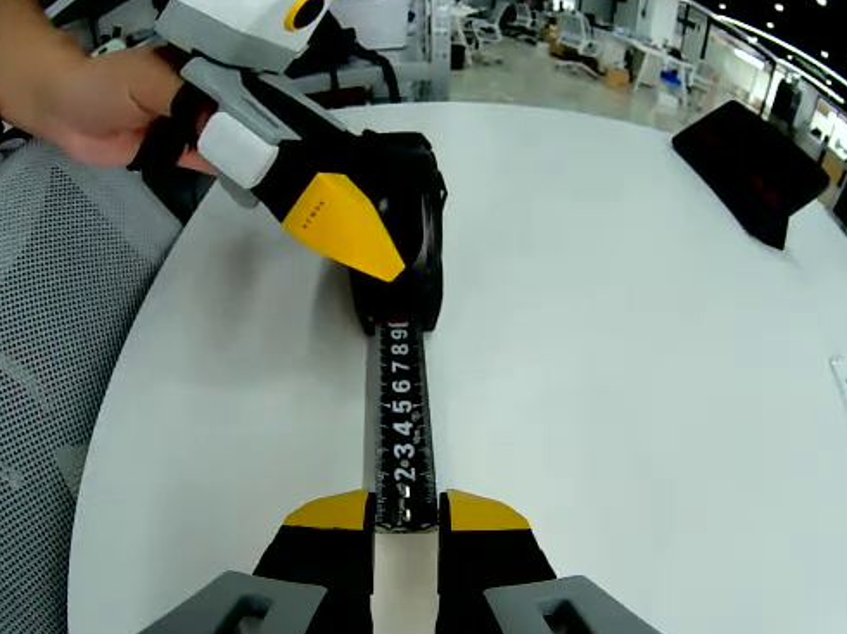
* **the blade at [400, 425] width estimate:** 2.1 centimetres
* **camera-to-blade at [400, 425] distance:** 14.4 centimetres
